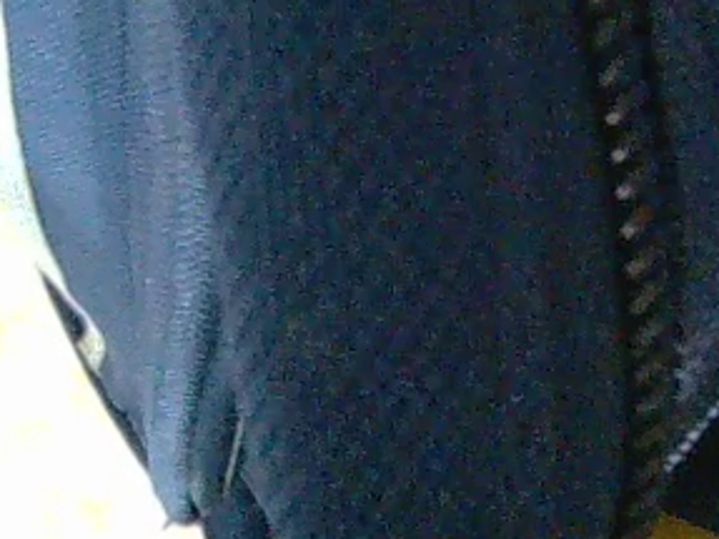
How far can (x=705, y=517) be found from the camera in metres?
0.08

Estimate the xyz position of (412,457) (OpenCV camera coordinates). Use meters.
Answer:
(0.003, 0.010, 0.054)

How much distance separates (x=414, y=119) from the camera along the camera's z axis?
0.05 metres

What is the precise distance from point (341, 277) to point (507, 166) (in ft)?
0.04

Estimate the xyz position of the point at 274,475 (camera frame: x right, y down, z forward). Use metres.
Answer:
(-0.004, 0.011, 0.055)

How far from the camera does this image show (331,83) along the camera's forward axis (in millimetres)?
50

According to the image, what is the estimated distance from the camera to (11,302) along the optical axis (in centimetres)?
72.2

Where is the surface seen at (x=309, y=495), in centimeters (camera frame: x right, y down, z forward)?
(-0.2, 1.2, 5.5)

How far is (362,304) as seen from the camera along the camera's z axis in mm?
53

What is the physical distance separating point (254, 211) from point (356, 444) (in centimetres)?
1.3

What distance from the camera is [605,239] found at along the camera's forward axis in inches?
2.21

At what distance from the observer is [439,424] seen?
0.05m

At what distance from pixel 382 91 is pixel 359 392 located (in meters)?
0.02

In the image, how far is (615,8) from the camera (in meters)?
0.05

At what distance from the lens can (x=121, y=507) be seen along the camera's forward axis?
74.1 cm
